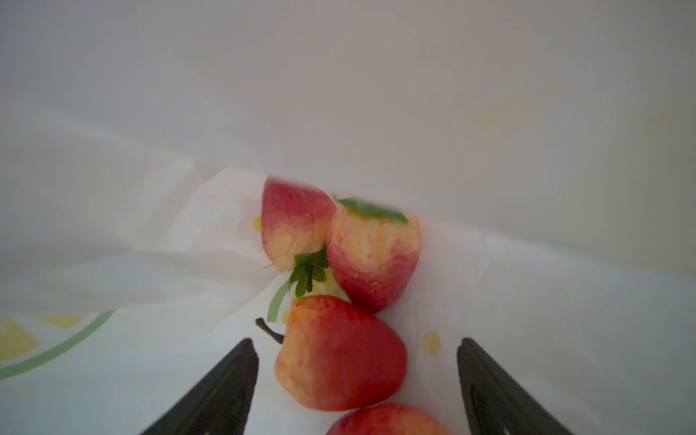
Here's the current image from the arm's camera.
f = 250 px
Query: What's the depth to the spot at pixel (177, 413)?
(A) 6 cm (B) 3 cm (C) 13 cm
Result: A
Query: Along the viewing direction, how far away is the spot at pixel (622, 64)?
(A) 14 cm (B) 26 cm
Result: A
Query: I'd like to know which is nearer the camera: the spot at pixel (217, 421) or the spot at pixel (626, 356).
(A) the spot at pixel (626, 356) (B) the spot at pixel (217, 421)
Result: B
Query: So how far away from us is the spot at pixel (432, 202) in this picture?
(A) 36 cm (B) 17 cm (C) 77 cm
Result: B
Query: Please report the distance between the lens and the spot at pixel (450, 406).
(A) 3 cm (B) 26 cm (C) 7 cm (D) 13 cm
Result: D
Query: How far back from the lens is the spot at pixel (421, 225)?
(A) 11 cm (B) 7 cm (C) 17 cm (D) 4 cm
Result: C
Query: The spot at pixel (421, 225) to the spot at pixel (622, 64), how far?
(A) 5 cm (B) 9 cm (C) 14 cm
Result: C
